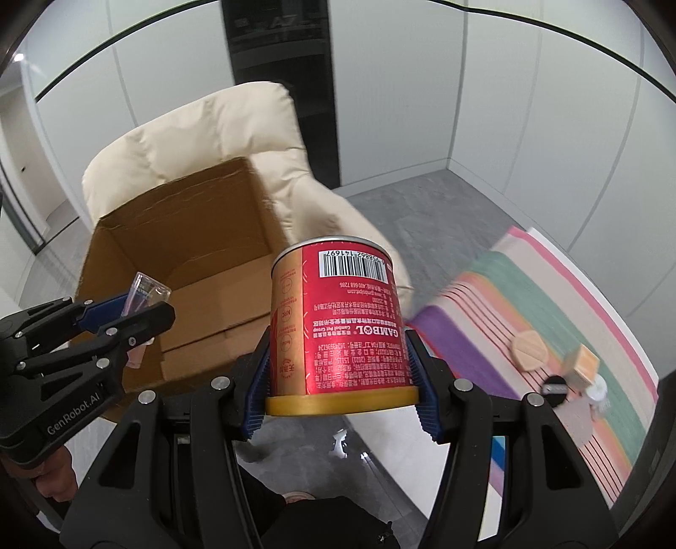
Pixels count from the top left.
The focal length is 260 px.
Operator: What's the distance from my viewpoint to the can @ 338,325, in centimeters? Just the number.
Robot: 8.0
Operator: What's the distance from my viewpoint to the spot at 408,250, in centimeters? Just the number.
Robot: 106.2
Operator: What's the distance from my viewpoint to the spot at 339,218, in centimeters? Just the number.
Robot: 39.8
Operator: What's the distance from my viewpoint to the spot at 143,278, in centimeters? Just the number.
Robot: 12.9
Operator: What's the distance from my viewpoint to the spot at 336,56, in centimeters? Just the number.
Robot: 74.8
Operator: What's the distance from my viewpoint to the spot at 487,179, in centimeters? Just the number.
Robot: 121.5
